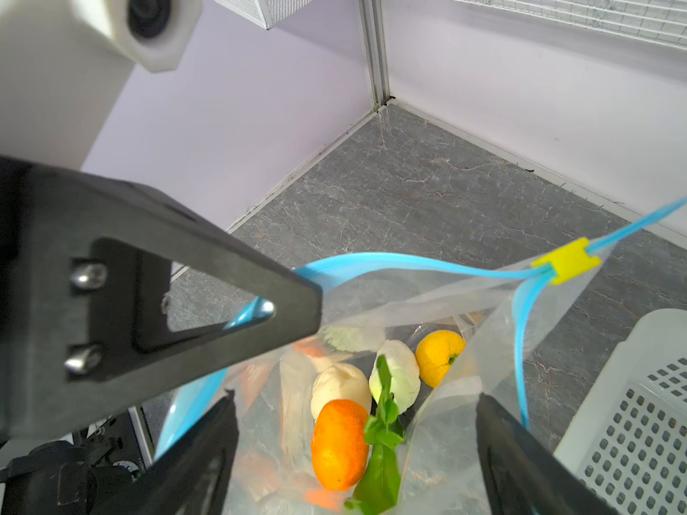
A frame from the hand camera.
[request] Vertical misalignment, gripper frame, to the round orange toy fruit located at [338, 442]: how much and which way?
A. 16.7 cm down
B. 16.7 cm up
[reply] A
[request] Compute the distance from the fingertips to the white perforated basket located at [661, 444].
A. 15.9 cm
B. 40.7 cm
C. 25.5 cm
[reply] B
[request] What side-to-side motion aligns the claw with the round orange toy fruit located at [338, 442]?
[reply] 1.3 cm left.
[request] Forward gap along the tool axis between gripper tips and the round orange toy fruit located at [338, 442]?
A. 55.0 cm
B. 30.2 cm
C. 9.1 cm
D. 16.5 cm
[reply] C
